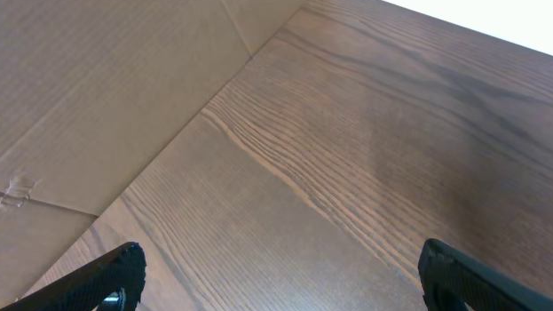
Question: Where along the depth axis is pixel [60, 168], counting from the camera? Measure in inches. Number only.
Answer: 15.1

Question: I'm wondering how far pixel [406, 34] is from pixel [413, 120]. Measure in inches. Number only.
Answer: 6.2

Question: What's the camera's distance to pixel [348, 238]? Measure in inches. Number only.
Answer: 13.8

